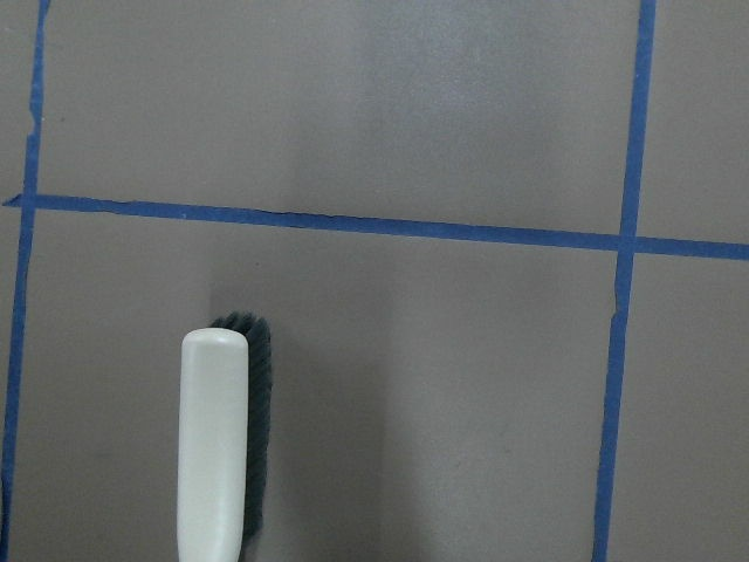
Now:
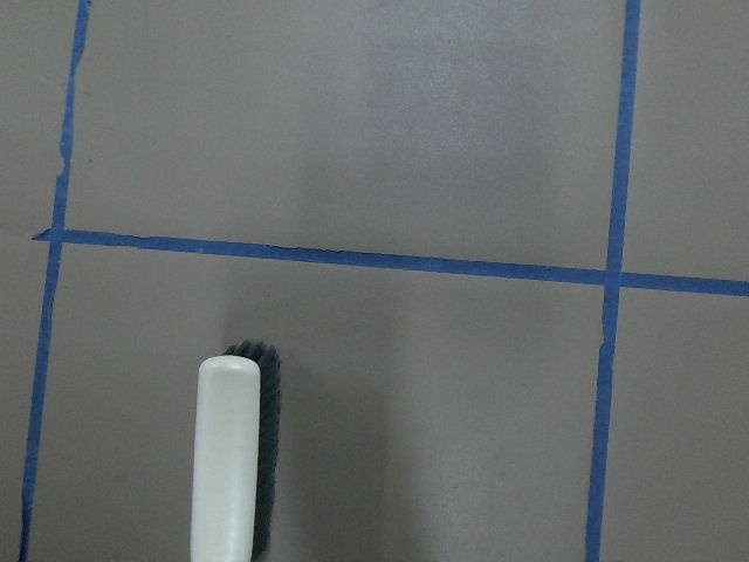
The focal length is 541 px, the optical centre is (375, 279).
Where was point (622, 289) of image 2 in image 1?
[636, 255]
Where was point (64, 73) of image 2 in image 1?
[32, 23]
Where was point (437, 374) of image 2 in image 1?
[438, 346]
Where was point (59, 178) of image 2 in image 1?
[29, 139]
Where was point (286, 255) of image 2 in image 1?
[275, 221]
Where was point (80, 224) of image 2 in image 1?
[53, 188]
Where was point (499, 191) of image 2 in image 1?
[505, 149]
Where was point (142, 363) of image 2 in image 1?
[123, 337]
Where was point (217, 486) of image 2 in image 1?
[203, 467]
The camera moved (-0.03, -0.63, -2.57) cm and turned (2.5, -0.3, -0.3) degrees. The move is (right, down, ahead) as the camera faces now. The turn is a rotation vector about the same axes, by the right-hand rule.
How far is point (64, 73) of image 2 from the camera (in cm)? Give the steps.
Same point in image 1: (32, 23)
Lens distortion: small
Without the rotation = (32, 23) rotated by (-2.5, 0.3, 0.3) degrees = (44, 50)
Shift in y = 50 - 73 = -23 px
Pixels from centre = 50 - 279 = -229 px
Depth = (focal length · move down - pixels from centre · move ahead) / shift = (541 · (-0.63) - (-229) · (-2.57)) / (-23) = (-340.83 - 588.53) / (-23) = -929.36 / (-23) = 40.4 cm
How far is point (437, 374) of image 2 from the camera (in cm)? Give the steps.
Same point in image 1: (438, 346)
Lens distortion: small
Without the rotation = (438, 346) rotated by (-2.5, 0.3, 0.3) degrees = (441, 371)
Shift in x = 441 - 437 = 4 px, too small to triangulate
Depth by eye ≈ 37.5 cm
